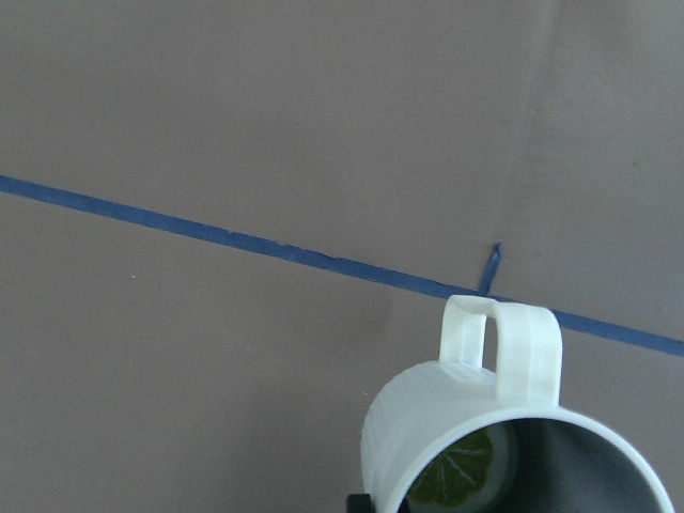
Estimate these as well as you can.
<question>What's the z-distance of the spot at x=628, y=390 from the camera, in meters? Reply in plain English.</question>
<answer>Looks like 0.324 meters.</answer>
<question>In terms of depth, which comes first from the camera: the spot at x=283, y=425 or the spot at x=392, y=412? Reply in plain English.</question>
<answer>Closer: the spot at x=392, y=412</answer>
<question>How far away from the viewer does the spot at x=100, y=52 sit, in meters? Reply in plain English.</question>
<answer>The spot at x=100, y=52 sits about 0.311 meters away.</answer>
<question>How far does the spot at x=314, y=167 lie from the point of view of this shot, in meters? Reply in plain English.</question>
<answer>Around 0.317 meters.</answer>
